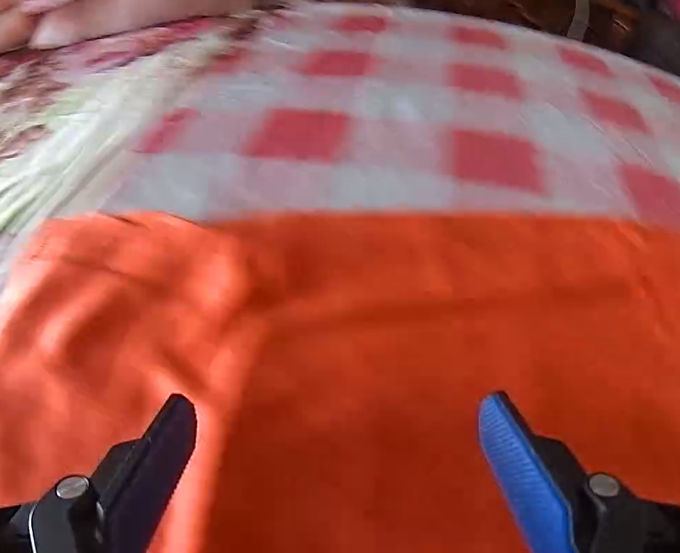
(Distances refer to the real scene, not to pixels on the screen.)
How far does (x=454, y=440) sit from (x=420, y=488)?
0.021 meters

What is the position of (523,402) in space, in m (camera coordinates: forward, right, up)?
(0.142, 0.067, -0.046)

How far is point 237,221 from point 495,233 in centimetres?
12.3

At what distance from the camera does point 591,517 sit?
6.0 centimetres

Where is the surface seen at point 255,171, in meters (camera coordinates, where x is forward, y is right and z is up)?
(0.230, -0.047, 0.058)

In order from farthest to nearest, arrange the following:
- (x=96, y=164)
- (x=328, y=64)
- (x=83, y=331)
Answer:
(x=96, y=164) > (x=328, y=64) > (x=83, y=331)

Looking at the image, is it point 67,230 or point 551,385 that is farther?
point 67,230

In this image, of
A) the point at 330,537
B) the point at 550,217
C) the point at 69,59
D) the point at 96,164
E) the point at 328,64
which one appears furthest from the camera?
the point at 69,59

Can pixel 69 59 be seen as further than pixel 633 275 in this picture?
Yes

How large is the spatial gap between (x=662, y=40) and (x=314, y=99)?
35.84 inches

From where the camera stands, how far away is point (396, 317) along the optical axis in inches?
6.55

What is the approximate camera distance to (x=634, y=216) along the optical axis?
0.672 ft

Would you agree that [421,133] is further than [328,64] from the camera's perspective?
No

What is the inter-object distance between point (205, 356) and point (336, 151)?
0.140 metres

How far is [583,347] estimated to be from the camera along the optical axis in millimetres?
154

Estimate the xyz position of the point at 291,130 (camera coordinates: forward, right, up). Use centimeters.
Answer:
(25.5, -3.0, 9.1)

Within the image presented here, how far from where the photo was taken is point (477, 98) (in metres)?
0.280

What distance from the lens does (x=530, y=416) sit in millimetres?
139

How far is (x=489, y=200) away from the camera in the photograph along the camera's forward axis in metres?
0.211

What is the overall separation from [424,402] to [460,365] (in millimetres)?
20

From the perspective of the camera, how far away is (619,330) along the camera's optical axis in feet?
0.513

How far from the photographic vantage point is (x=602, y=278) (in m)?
0.172

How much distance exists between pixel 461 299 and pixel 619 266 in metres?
0.086
